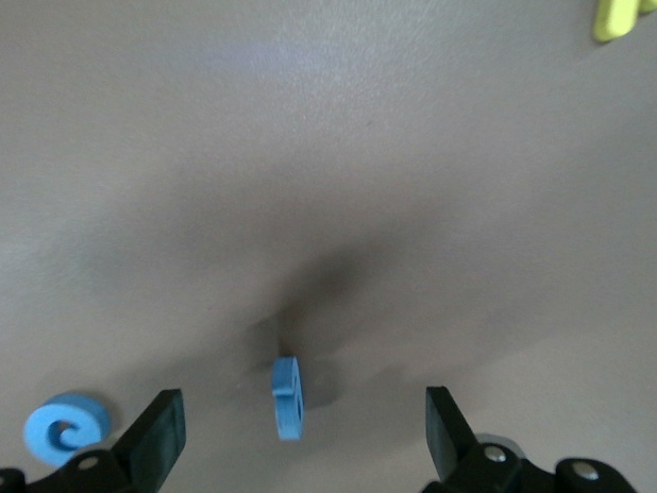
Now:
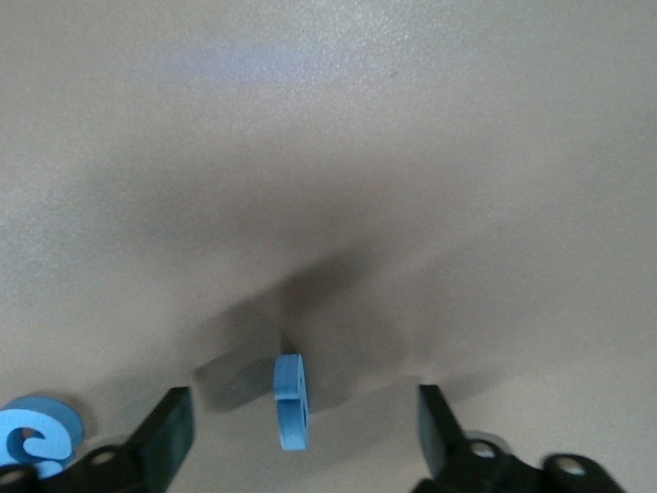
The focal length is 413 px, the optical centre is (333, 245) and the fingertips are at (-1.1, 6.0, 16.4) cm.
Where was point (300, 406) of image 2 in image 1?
[294, 400]
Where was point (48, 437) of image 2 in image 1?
[81, 429]
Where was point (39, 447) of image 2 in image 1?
[73, 438]
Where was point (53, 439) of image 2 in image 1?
[86, 431]
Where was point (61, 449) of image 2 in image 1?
[92, 440]
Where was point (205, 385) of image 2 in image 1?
[214, 385]
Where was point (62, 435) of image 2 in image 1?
[93, 427]
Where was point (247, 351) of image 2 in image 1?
[251, 353]
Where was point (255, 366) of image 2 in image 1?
[258, 366]
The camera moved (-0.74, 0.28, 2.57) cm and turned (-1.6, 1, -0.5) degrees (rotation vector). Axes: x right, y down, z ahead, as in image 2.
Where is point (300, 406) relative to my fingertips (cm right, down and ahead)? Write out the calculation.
In image 1: (294, 400)
Lens distortion: small
Without the rotation = (294, 400) rotated by (1.6, -1, 0.5) degrees = (286, 387)
Shift in y = 387 - 406 = -19 px
Pixels from centre = 387 - 245 = 142 px
Depth = (focal length × move down - pixels from centre × move ahead) / shift = (413 × 0.28 - 142 × 2.57) / (-19) = (115.64 - 364.94) / (-19) = -249.3 / (-19) = 13.1 cm
Right of the camera = (x - centre x) × depth / focal length = (300 - 333) × 13.1 / 413 = -1.0 cm
Down from the camera = (y - centre y) × depth / focal length = (406 - 245) × 13.1 / 413 = 5.1 cm
From the fingertips = (right, down, depth) - fingertips = (-1.0, 5.1, 13.1) - (-1.1, 6.0, 16.4) = (0.1, -0.9, -3.3) cm
Is that point where the fingertips would close? maybe
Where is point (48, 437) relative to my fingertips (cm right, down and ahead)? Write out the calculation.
In image 1: (81, 429)
Lens distortion: small
Without the rotation = (81, 429) rotated by (1.6, -1, 0.5) degrees = (73, 415)
Shift in x = 73 - 48 = 25 px
Pixels from centre = 73 - 333 = -260 px
Depth = (focal length × move right - pixels from centre × move ahead) / shift = (413 × (-0.74) - (-260) × 2.57) / 25 = (-305.62 - (-668.2)) / 25 = 362.58 / 25 = 14.5 cm
Right of the camera = (x - centre x) × depth / focal length = (48 - 333) × 14.5 / 413 = -10.0 cm
Down from the camera = (y - centre y) × depth / focal length = (437 - 245) × 14.5 / 413 = 6.7 cm
From the fingertips = (right, down, depth) - fingertips = (-10.0, 6.7, 14.5) - (-1.1, 6.0, 16.4) = (-8.9, 0.7, -1.9) cm
Is that point where the fingertips would close? no
